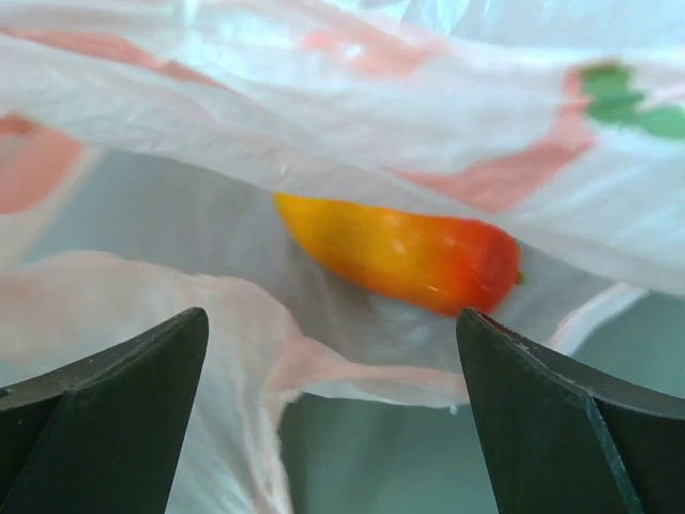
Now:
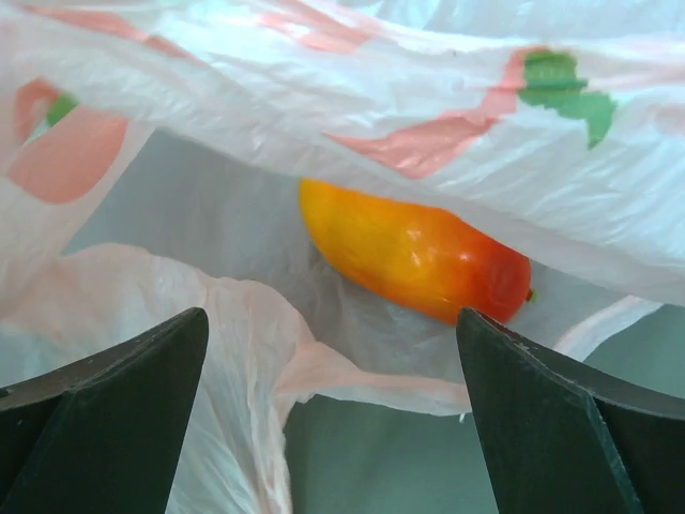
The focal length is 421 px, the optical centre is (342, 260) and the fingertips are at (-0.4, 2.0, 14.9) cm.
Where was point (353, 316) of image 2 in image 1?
[338, 309]
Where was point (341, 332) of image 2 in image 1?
[327, 326]
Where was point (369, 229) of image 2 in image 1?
[351, 220]
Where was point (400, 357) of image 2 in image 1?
[388, 348]
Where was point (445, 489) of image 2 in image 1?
[443, 485]
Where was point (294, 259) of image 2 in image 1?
[272, 254]
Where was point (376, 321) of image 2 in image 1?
[361, 314]
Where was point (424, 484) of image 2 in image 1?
[421, 481]
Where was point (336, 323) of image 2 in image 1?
[321, 318]
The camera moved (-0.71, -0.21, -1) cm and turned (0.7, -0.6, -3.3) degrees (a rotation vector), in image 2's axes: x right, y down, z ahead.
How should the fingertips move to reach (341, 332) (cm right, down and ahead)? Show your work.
Same point in image 1: (327, 326)
Lens distortion: small
Without the rotation = (327, 326) rotated by (-0.7, 0.6, 3.3) degrees = (327, 330)
Disparity in x = 327 - 341 = -14 px
Pixels from centre = 327 - 342 = -15 px
Depth = (focal length · move right - pixels from centre · move ahead) / disparity = (421 · (-0.71) - (-15) · (-1)) / (-14) = (-298.91 - 15) / (-14) = -313.91 / (-14) = 22.4 cm
Right of the camera = (x - centre x) · depth / focal length = (341 - 342) · 22.4 / 421 = -0.1 cm
Down from the camera = (y - centre y) · depth / focal length = (332 - 260) · 22.4 / 421 = 3.8 cm
Offset = (right, down, depth) - fingertips = (-0.1, 3.8, 22.4) - (-0.4, 2.0, 14.9) = (0.3, 1.8, 7.5) cm
Is that point where the fingertips would close? no
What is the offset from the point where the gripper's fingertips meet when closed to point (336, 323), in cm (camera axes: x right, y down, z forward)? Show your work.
Same point in image 1: (321, 318)
Lens distortion: small
Without the rotation = (321, 318) rotated by (-0.7, 0.6, 3.3) degrees = (322, 322)
Disparity in x = 322 - 336 = -14 px
Pixels from centre = 322 - 342 = -20 px
Depth = (focal length · move right - pixels from centre · move ahead) / disparity = (421 · (-0.71) - (-20) · (-1)) / (-14) = (-298.91 - 20) / (-14) = -318.91 / (-14) = 22.8 cm
Right of the camera = (x - centre x) · depth / focal length = (336 - 342) · 22.8 / 421 = -0.3 cm
Down from the camera = (y - centre y) · depth / focal length = (323 - 260) · 22.8 / 421 = 3.4 cm
Offset = (right, down, depth) - fingertips = (-0.3, 3.4, 22.8) - (-0.4, 2.0, 14.9) = (0.1, 1.4, 7.9) cm
Is that point where the fingertips would close? no
